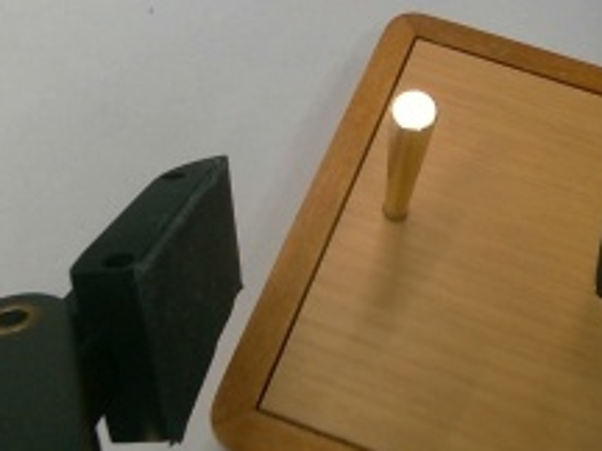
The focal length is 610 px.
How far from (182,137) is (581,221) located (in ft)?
0.350

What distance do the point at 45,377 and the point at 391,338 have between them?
7.2 cm

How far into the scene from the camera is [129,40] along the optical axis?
189mm

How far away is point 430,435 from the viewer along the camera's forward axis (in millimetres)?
113

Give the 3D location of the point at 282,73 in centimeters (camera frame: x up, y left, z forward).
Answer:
(4.5, 0.5, 18.1)

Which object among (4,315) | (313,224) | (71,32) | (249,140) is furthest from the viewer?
(71,32)

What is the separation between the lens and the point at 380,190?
0.138 meters

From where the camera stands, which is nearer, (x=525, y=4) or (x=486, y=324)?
(x=486, y=324)

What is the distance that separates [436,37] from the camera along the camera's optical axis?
159 millimetres

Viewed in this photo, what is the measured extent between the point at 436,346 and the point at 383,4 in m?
0.121

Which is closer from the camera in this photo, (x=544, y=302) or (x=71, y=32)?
(x=544, y=302)

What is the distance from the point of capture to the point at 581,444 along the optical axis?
4.36 inches

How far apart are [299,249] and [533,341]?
0.174ft

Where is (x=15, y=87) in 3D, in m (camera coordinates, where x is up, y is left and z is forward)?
(0.039, 0.080, 0.182)

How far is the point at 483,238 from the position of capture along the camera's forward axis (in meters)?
0.131

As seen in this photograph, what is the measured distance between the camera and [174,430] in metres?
0.082

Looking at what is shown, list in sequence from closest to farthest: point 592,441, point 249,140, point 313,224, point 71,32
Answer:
point 592,441 → point 313,224 → point 249,140 → point 71,32

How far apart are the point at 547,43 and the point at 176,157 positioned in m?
0.120

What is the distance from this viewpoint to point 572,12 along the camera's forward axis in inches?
7.51

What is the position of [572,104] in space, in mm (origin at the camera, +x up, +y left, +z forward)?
(31, -70, 147)

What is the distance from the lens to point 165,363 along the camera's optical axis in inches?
3.18

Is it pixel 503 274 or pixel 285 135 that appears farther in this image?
pixel 285 135

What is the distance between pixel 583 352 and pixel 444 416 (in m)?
0.033
